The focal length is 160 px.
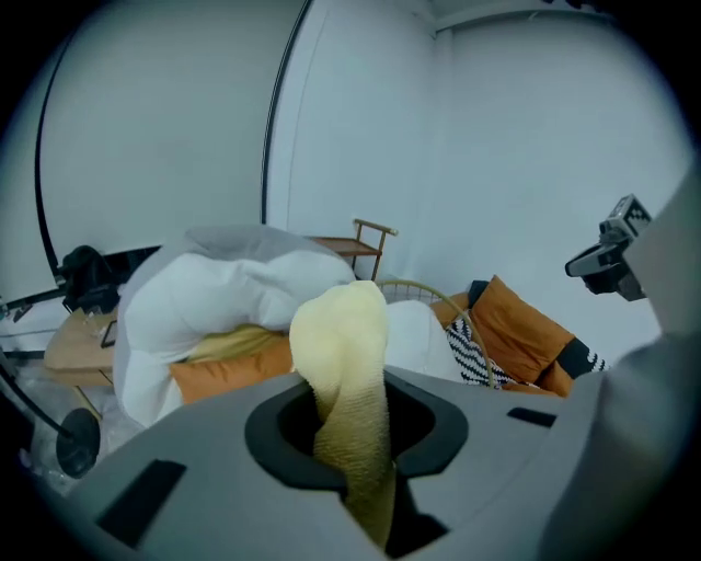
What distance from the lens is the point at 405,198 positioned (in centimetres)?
117.5

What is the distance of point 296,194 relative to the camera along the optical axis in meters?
0.819

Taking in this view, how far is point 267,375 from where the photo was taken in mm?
339

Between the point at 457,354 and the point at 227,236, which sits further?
the point at 457,354

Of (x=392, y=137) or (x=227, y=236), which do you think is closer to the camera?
(x=227, y=236)

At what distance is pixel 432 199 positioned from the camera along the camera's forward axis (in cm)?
111.7

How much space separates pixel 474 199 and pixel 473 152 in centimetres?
33.4

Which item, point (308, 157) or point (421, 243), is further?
point (421, 243)

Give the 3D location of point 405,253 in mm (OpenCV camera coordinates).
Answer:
(475, -228, 1376)

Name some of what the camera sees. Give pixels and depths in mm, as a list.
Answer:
- cloth [342,352]: 82 mm
- white bag [241,285]: 289 mm
- chair [423,317]: 397 mm

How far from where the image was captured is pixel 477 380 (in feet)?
1.724

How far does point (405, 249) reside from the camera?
1.370m

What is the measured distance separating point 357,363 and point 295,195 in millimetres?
942

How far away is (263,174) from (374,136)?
710 millimetres

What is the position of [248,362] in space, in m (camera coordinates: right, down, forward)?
(-0.243, 0.195, 0.332)

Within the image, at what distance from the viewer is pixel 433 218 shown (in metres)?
1.127

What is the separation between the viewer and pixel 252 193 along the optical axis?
2.710 ft

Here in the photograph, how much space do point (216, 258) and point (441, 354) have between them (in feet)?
1.916
